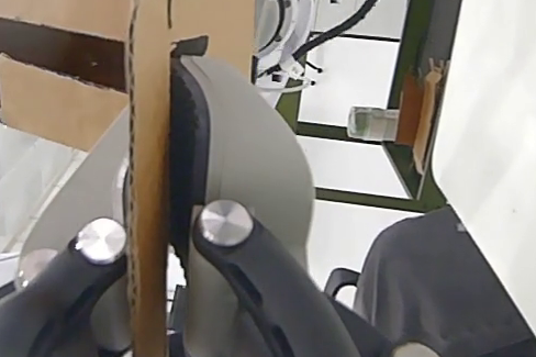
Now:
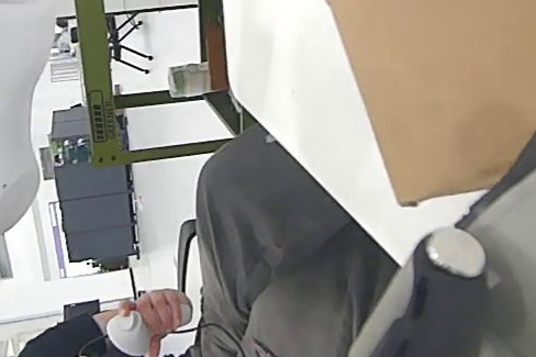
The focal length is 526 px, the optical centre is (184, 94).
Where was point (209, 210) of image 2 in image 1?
[377, 277]
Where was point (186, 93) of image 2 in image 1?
[364, 136]
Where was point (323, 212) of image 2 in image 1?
[502, 321]
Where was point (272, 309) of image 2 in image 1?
out of view
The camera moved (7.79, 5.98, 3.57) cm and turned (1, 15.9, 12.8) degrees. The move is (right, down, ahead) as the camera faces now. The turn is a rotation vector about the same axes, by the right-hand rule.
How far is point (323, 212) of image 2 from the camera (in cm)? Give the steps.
In image 1: (502, 321)
Lens distortion: too large to triangulate
Estimated depth ≈ 61.3 cm
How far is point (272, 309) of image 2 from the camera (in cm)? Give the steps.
In image 1: out of view, so can't triangulate
Estimated depth ≈ 63.6 cm
